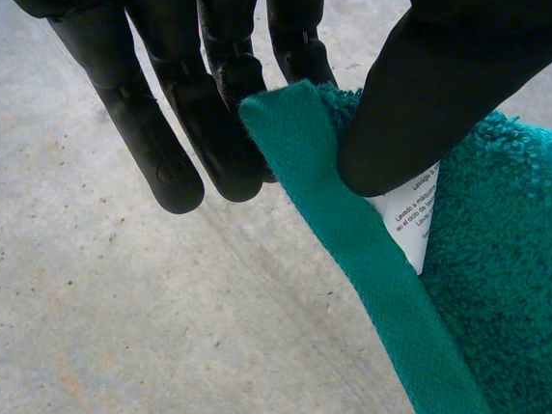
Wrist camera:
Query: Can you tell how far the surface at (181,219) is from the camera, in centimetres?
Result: roughly 75.2 centimetres
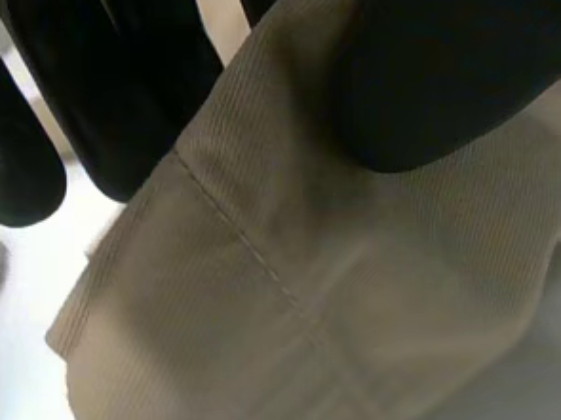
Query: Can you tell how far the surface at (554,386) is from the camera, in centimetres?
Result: roughly 17.2 centimetres
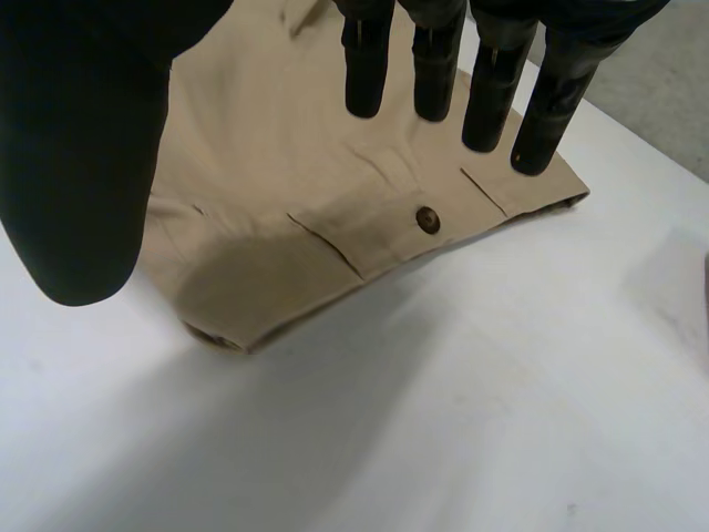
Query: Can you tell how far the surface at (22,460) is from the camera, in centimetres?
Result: roughly 14.4 centimetres
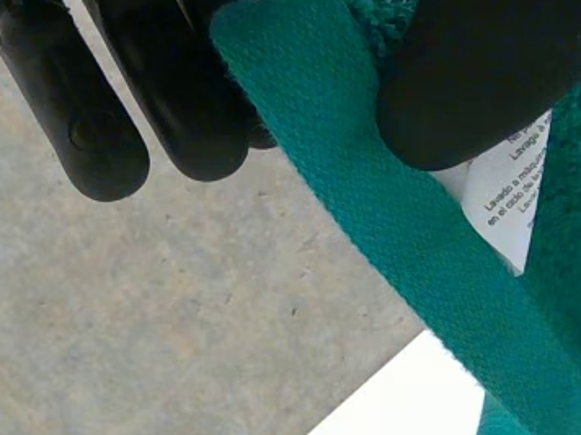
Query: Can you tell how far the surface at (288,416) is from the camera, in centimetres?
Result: roughly 64.4 centimetres
